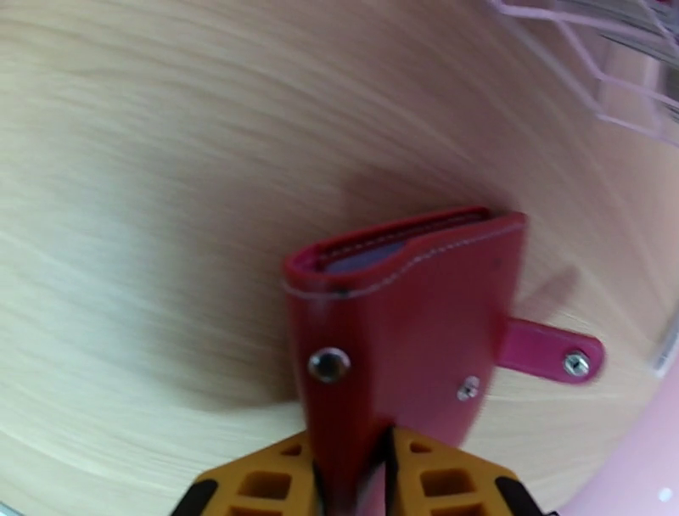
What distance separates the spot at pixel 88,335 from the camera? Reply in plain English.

The spot at pixel 88,335 has a depth from the camera of 74 millimetres.

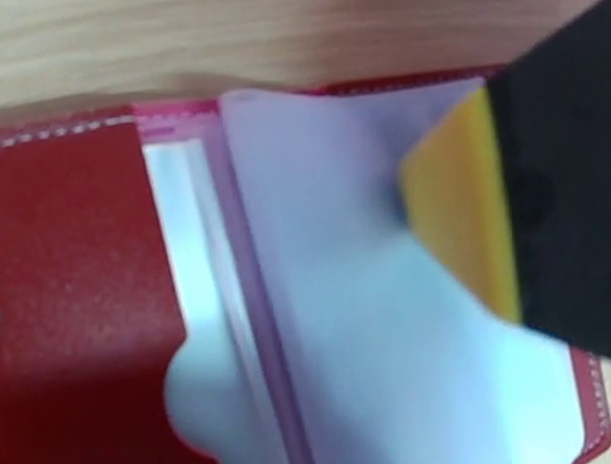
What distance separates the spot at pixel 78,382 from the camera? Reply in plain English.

The spot at pixel 78,382 has a depth from the camera of 91 millimetres.

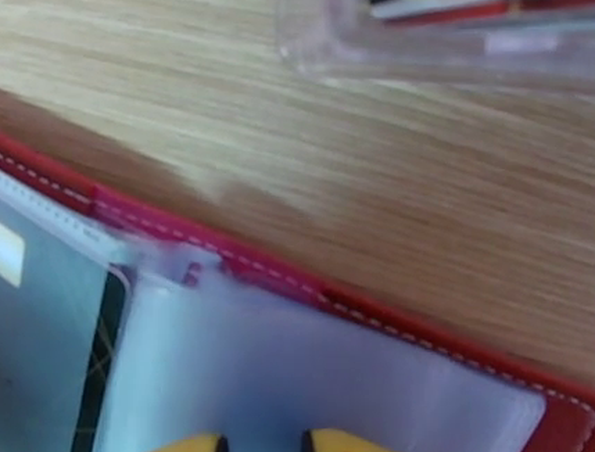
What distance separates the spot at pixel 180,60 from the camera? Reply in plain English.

The spot at pixel 180,60 has a depth from the camera of 94 millimetres.

